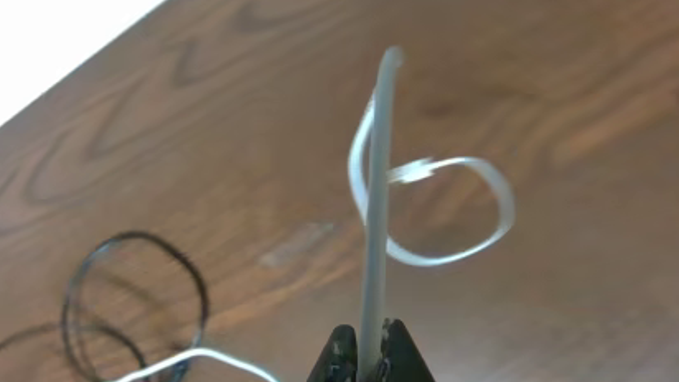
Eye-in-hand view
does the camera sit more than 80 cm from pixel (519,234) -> No
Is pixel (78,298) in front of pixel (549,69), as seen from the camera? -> No
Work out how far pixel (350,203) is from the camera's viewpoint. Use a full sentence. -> The distance between the lens and pixel (350,203) is 47.5 cm.
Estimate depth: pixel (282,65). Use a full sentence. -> The camera is separated from pixel (282,65) by 51.5 cm.
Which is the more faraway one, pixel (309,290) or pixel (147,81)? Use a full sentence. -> Comparing pixel (309,290) with pixel (147,81), the object at greater depth is pixel (147,81).
